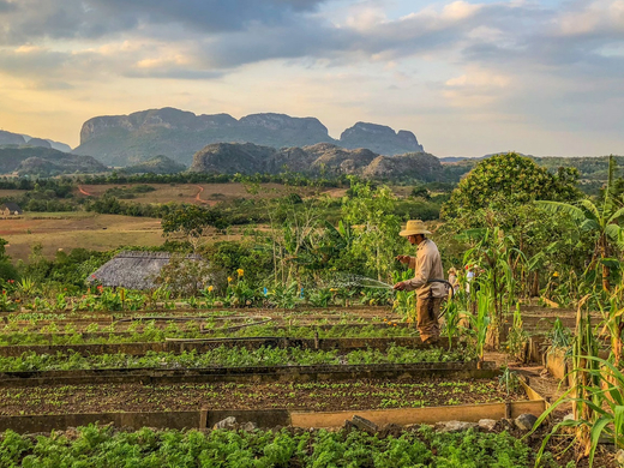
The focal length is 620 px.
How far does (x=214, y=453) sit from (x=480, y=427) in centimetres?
192

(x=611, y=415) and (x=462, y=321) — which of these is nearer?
(x=611, y=415)

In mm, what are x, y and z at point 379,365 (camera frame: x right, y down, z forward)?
(655, 1278, 6033)

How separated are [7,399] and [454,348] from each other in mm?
4625

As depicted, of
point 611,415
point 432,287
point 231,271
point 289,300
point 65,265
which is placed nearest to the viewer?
point 611,415

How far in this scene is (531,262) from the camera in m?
7.80

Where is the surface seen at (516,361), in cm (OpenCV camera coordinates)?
(217, 136, 669)

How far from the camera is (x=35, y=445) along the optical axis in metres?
3.86

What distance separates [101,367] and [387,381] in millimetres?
2901

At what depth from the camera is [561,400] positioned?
3265 mm

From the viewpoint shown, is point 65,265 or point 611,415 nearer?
point 611,415

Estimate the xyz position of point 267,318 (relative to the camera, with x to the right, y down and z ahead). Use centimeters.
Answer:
(-67, 125, 904)

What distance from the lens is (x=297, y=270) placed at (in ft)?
43.5

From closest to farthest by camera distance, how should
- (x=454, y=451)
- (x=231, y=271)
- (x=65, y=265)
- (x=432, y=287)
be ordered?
(x=454, y=451), (x=432, y=287), (x=231, y=271), (x=65, y=265)

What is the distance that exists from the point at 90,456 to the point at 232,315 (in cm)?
608

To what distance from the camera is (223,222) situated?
32.6 m

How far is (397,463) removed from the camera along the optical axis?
3.72m

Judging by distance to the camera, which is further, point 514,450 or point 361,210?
point 361,210

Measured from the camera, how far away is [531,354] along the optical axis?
6643 mm

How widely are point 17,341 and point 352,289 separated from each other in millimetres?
5940

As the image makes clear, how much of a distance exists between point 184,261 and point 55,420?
10.6 m

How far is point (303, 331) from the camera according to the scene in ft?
25.2

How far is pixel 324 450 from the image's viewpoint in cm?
381
